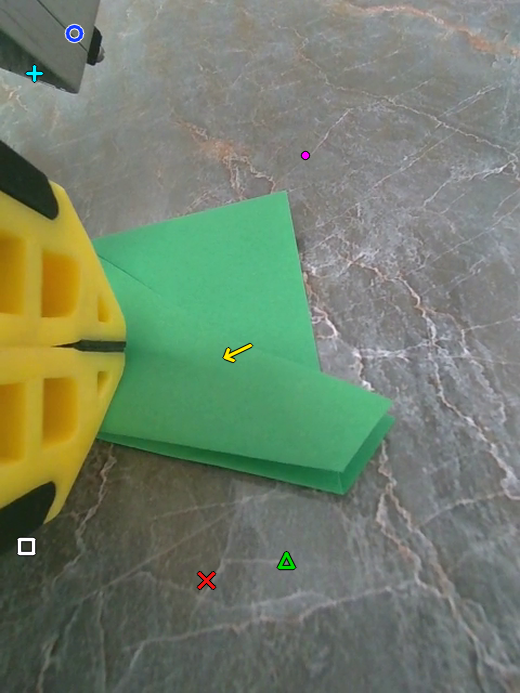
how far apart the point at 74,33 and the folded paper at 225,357 I'd say 3.2 inches.
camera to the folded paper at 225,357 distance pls Depth: 3.3 inches.
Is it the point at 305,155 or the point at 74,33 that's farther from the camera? The point at 305,155 is further away.
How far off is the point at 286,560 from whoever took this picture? Maybe 2.5 inches.
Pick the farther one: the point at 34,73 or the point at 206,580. The point at 34,73.
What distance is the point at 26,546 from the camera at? The camera is 2.9 inches from the point at 26,546.
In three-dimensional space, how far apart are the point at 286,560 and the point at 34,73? About 4.7 inches apart.
